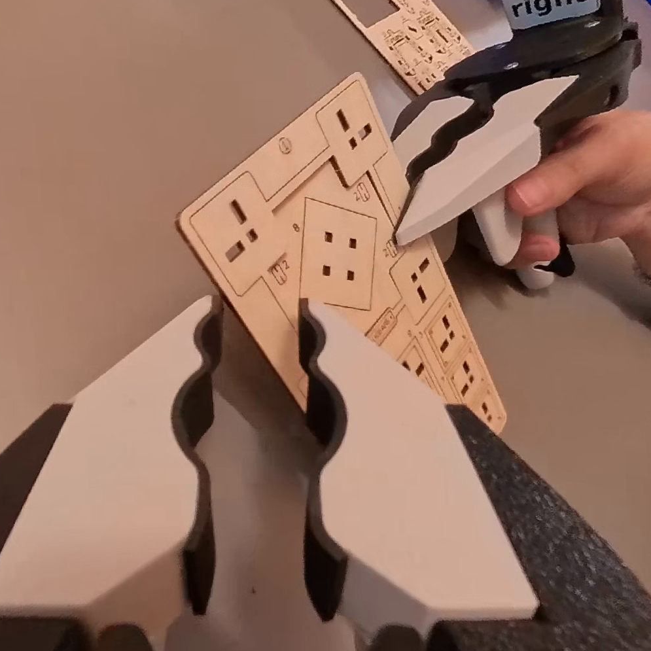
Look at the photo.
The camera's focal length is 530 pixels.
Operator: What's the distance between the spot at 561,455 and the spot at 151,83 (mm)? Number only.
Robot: 269
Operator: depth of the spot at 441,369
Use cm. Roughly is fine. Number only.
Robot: 22
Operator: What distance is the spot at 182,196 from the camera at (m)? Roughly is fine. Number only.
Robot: 0.22
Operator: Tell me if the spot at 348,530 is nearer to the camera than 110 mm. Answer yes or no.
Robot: Yes.
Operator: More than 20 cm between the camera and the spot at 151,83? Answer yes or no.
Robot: Yes.
